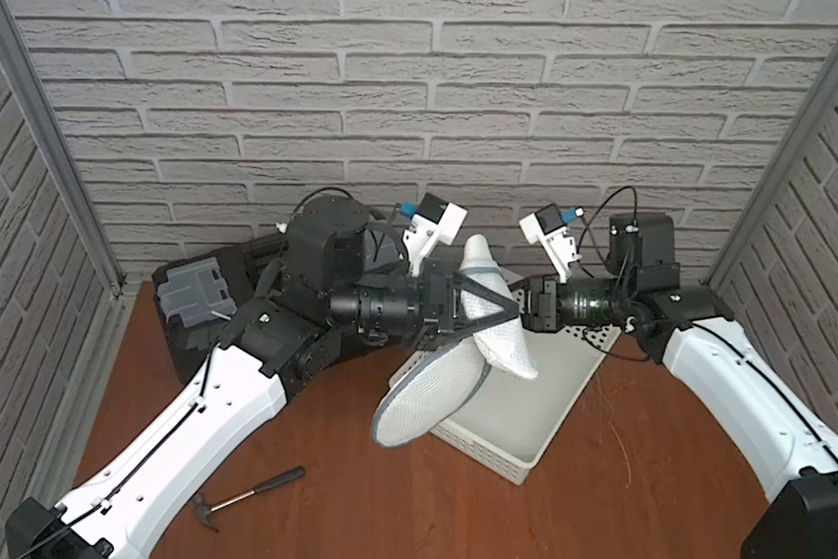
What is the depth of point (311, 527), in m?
0.923
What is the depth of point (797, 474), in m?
0.478
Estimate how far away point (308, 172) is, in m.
1.084
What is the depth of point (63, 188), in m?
1.065
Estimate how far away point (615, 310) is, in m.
0.665
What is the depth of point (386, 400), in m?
0.638
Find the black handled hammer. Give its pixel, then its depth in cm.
(203, 505), 92.7 cm
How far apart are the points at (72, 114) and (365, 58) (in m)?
0.470
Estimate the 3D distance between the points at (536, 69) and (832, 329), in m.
0.590
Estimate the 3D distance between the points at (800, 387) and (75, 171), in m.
1.246
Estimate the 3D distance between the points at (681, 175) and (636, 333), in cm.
58.8
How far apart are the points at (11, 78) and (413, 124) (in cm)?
59.8
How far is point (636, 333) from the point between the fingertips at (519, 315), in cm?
12.9
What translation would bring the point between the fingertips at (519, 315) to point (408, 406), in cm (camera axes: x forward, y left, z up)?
4.2, 10.5, -9.1
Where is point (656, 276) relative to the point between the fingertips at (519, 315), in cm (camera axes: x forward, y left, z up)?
5.9, -15.8, 4.4
